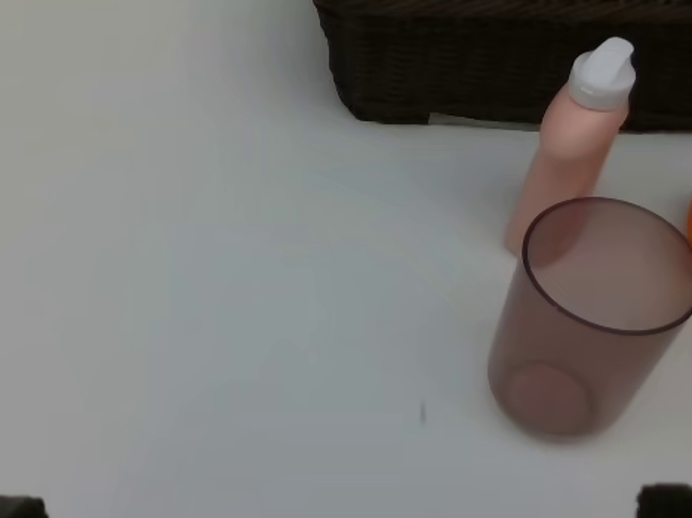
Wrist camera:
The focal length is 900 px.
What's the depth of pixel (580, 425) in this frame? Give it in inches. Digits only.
15.4
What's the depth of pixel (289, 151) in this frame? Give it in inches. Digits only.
20.2
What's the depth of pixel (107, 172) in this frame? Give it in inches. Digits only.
19.4
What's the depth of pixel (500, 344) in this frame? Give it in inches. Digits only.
15.6
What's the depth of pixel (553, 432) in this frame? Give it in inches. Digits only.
15.8
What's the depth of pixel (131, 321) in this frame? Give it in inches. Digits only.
17.1
